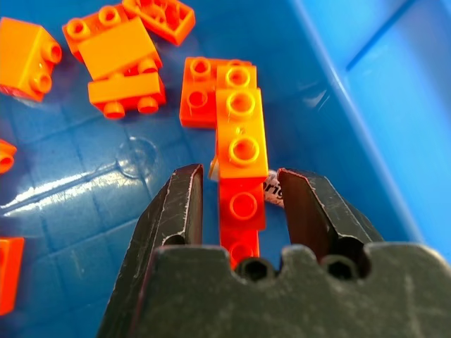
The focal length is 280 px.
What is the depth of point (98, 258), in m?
0.119
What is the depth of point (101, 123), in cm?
13.2
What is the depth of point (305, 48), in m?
0.131
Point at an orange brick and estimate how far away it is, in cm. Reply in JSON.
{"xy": [30, 53], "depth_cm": 12.2}
